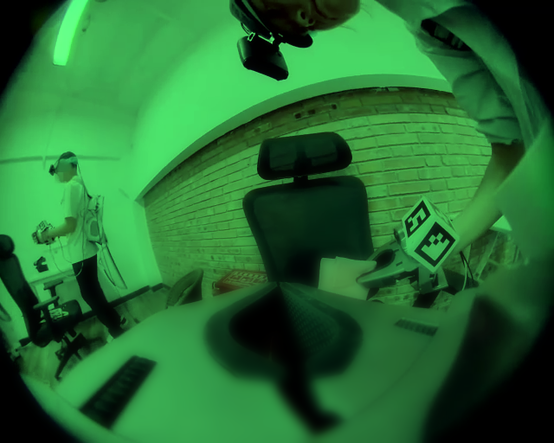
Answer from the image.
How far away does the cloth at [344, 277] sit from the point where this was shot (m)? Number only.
0.241

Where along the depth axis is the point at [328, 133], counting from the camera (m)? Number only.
0.432

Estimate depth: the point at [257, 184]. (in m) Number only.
0.709

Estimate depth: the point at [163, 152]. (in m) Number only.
0.842

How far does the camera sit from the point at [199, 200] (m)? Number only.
0.904

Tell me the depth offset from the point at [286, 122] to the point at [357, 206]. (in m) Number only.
-0.121

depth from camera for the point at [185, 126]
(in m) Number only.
0.702

